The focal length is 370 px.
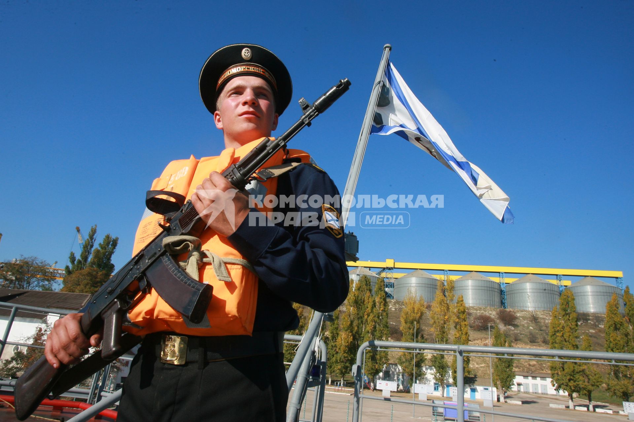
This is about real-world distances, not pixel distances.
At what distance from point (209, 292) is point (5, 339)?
202 inches

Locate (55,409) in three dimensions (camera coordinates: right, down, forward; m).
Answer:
(-3.50, 2.67, 4.93)

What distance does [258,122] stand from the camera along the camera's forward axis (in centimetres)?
190

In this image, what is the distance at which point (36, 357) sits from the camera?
13.6 meters

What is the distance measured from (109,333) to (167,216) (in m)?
0.52

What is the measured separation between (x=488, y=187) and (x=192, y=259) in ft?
16.1

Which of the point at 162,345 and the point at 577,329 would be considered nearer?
the point at 162,345

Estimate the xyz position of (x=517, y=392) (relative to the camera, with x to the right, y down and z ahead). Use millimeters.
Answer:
(18680, 16958, 34188)

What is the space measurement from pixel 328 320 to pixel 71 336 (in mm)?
2307

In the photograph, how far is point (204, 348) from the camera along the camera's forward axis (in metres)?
1.30

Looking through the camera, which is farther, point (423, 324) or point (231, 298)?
point (423, 324)

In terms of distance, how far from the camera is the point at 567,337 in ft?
114

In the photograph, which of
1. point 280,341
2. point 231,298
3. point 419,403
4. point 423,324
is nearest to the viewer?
point 231,298

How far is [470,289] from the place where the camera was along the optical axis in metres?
55.9

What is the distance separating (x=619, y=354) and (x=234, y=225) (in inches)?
154

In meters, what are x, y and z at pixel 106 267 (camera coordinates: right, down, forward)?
(-26.57, 7.11, 46.34)

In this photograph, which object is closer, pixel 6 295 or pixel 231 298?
pixel 231 298

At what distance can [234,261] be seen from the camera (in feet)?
4.31

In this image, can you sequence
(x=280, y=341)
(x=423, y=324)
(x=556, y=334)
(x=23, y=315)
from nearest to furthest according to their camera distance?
(x=280, y=341) → (x=23, y=315) → (x=556, y=334) → (x=423, y=324)

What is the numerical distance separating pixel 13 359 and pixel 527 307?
59.4 metres

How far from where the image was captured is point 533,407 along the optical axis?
26.0 meters

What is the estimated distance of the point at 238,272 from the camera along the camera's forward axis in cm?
129

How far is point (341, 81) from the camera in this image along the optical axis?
5.56 feet
